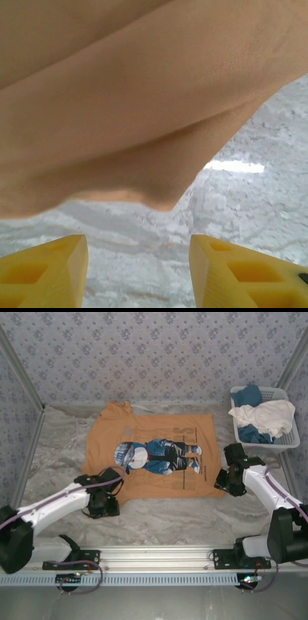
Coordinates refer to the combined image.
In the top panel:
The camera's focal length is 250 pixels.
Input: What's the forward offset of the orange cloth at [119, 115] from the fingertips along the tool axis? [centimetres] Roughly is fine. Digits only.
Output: 3
